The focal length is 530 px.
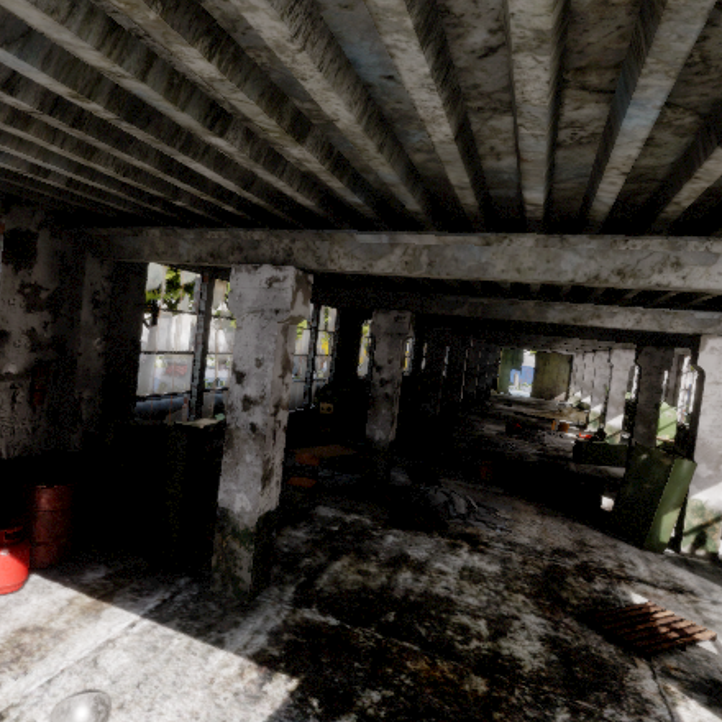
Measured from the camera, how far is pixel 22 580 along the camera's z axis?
215 inches

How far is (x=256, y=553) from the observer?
608cm

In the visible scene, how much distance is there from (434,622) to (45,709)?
13.5 feet

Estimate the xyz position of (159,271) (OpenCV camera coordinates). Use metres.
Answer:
(-5.91, -2.62, 14.70)

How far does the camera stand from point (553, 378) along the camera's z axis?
149 feet

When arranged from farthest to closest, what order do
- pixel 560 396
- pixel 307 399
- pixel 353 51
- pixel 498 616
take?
pixel 560 396 → pixel 307 399 → pixel 498 616 → pixel 353 51

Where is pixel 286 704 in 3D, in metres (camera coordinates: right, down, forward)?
(-0.67, 2.97, 4.50)

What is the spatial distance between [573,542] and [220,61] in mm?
9841

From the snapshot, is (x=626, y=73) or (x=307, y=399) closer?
(x=626, y=73)

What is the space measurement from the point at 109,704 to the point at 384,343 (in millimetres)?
8832

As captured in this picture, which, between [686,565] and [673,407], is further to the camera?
[673,407]

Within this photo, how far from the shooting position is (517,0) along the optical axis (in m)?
2.03

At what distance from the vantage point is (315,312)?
15445mm

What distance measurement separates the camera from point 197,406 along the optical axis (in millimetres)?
10126

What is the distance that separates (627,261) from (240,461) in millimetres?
4419

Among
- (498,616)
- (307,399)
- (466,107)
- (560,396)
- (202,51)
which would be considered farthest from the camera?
(560,396)

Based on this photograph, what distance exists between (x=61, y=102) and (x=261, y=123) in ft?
4.82

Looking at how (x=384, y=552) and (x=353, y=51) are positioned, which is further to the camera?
(x=384, y=552)

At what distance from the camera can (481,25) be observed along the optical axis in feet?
8.08

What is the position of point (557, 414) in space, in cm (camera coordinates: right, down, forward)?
(1095, 303, 3160)

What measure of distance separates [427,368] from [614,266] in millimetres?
12576

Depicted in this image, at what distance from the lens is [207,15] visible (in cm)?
244

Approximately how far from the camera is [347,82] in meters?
2.89
